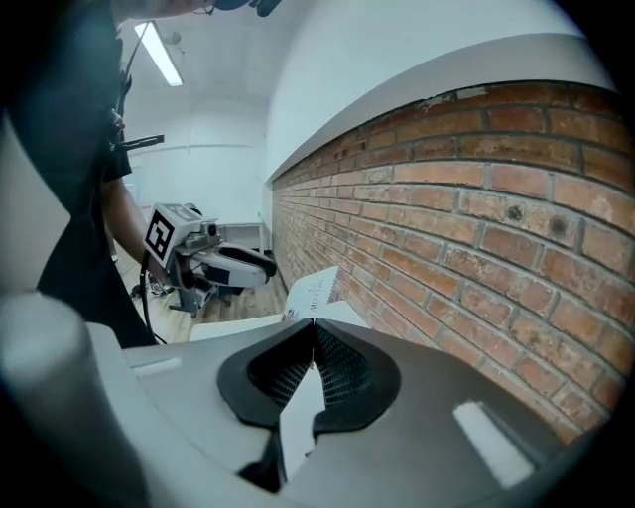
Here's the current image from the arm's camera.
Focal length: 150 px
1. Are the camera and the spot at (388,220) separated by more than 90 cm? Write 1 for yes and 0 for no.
0
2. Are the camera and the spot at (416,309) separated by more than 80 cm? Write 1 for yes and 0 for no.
0
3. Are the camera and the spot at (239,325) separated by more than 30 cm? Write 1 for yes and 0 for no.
1
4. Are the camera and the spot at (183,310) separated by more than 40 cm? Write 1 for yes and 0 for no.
0
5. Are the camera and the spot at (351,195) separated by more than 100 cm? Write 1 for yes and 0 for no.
0
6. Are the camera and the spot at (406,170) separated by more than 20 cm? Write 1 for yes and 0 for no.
1
